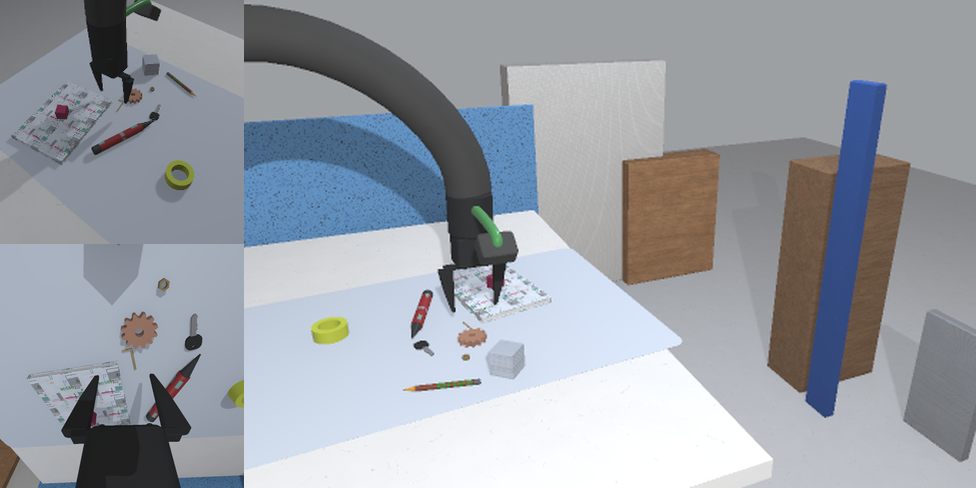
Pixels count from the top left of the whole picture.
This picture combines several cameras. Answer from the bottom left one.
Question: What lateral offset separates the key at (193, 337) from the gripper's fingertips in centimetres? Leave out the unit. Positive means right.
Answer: +8.6

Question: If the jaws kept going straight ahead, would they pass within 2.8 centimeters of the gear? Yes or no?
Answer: no

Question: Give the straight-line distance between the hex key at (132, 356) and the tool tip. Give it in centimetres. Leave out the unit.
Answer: 3.1

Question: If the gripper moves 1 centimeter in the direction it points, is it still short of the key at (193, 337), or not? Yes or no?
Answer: yes

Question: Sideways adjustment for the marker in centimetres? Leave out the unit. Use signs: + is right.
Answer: +7.6

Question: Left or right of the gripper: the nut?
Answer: right

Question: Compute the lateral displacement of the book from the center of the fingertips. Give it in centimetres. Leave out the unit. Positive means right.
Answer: -7.3

